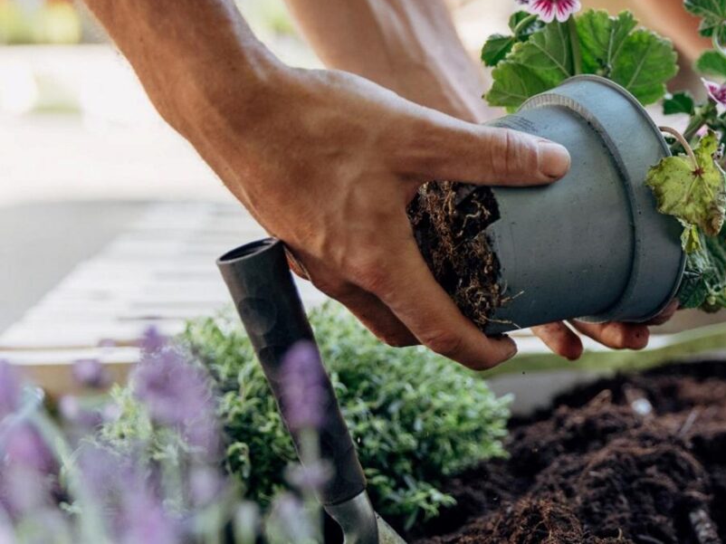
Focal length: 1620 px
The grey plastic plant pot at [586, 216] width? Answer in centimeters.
11 cm.
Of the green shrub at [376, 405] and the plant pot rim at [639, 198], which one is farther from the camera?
The green shrub.
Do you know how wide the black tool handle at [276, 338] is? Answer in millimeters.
26 mm.
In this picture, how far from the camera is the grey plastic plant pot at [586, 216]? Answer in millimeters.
759 mm.
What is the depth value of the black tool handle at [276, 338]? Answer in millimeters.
742 mm.
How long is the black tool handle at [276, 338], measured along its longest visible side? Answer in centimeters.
12 cm.
